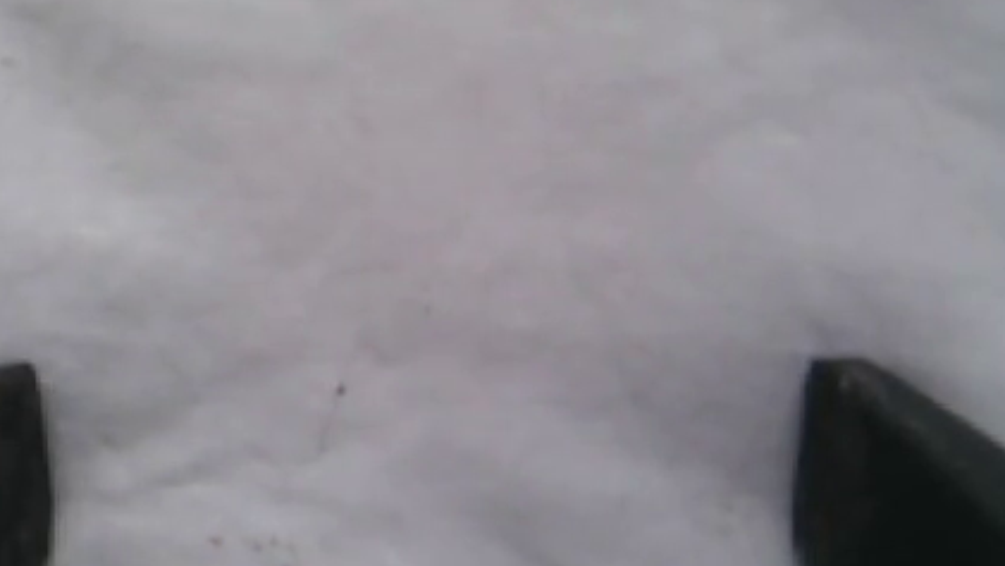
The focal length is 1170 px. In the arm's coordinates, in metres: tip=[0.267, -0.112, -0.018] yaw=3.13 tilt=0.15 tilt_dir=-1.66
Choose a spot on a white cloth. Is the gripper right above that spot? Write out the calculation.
White cloth: at (409, 48)
Spot straight below the gripper: (429, 444)
Gap right in the picture ≈ -0.002 m
Gap up in the picture ≈ 0.041 m
Picture right, in the arm's axes = (cos(yaw), sin(yaw)) = (cos(3.13), sin(3.13)) = (-1.000, 0.012)
Picture up, in the arm's axes = (-sin(yaw), cos(yaw)) = (-0.012, -1.000)
Move = gap right * picture right + gap up * picture up = -0.002 * (-1.000, 0.012) + 0.041 * (-0.012, -1.000) = (0.002, -0.041) m
New position = tip + move = (0.267, -0.112) + (0.002, -0.041) = (0.269, -0.153) m
Length of the move = sqrt(0.002^2 + (-0.041)^2) = 0.041 m
Lined up (within 0.02 m)? 0.041 >= 0.02, so no
